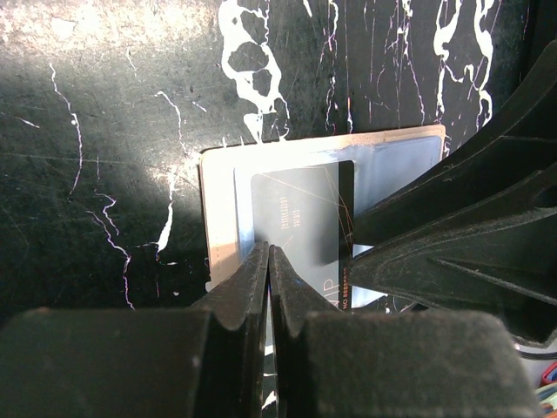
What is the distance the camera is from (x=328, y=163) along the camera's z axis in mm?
163

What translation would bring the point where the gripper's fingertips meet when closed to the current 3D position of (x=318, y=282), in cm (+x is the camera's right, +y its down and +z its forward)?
(2.5, 1.8, 2.5)

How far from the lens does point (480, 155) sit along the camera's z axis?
0.144 metres

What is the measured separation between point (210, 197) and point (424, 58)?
14.4 cm

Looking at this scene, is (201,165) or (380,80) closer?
(201,165)

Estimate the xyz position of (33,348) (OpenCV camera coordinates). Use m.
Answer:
(-0.022, 0.013, 0.031)

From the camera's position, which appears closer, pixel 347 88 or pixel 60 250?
pixel 60 250

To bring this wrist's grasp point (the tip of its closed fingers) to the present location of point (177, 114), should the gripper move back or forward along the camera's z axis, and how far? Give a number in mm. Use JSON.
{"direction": "back", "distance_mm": 26}

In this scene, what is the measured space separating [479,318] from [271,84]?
126mm

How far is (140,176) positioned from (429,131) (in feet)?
0.538

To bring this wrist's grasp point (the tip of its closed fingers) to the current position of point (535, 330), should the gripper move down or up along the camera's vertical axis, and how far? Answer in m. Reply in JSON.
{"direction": "down", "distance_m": 0.029}

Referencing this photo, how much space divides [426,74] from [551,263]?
0.118 meters

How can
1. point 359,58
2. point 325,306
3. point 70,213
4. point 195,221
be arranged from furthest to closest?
point 359,58, point 195,221, point 70,213, point 325,306

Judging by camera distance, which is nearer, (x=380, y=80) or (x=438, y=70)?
(x=380, y=80)

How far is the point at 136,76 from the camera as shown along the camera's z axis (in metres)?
0.112

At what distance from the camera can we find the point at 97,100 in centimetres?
10.8

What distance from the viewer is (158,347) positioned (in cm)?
3.1

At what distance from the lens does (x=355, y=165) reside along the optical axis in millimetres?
172

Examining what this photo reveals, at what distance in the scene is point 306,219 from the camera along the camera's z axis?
16.4 centimetres

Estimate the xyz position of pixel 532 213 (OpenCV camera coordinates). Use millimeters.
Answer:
(85, 1, 111)

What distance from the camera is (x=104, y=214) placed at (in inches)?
4.68

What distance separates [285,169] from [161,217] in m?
0.057

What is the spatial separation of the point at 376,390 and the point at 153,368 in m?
0.020

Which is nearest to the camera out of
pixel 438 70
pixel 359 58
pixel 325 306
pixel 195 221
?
pixel 325 306

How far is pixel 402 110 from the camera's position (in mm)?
189

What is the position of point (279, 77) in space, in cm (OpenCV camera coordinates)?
(0.3, -5.6, 14.2)

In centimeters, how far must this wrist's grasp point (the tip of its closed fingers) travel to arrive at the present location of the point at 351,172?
6.0
